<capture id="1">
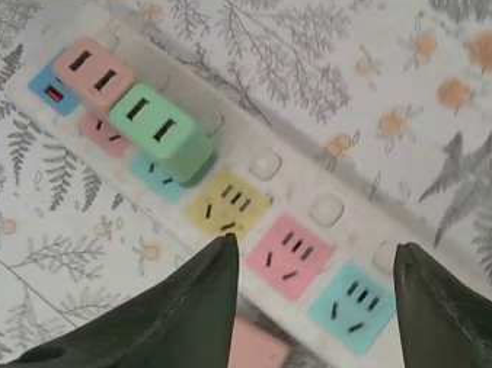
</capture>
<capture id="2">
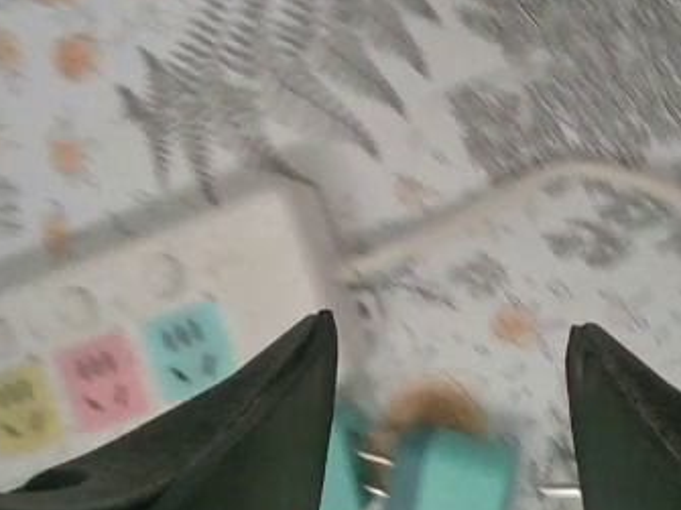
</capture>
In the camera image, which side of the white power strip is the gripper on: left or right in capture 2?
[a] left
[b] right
[b]

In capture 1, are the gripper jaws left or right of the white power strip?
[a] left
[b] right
[a]

